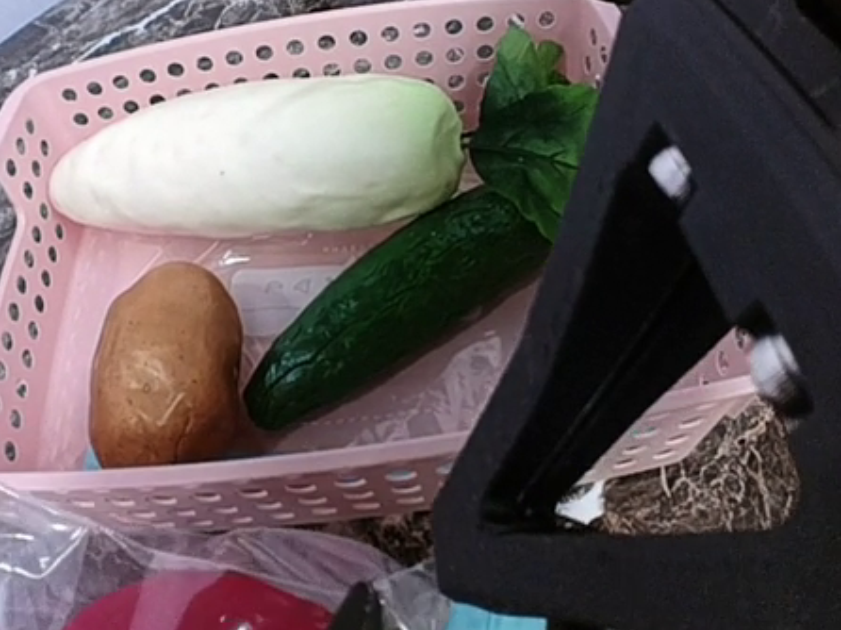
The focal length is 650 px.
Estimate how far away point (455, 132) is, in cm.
25.2
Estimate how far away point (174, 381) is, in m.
0.195
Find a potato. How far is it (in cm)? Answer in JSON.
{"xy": [168, 355], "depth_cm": 19.7}
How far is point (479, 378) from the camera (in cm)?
25.4
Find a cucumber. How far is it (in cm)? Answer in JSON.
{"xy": [466, 251], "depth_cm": 24.7}
